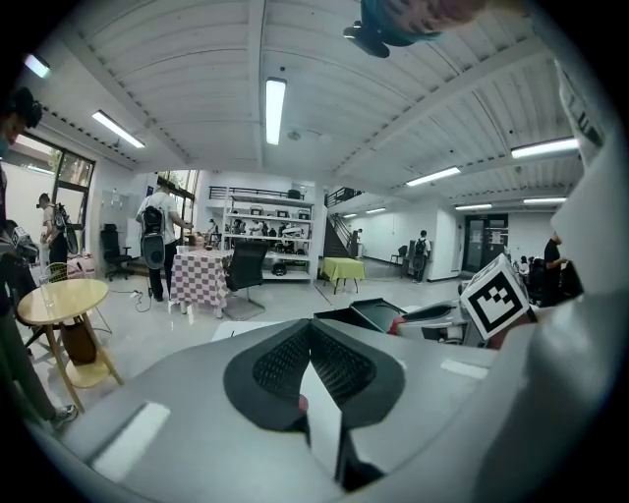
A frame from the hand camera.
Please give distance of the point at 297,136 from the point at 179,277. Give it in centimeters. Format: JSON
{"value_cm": 244.6}
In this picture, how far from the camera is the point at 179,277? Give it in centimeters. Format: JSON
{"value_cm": 143.3}
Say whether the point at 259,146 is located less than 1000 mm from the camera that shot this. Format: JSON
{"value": false}
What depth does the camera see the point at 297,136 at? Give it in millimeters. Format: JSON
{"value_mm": 1837}
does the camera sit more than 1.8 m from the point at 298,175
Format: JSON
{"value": true}
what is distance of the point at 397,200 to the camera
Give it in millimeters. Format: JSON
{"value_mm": 4857}
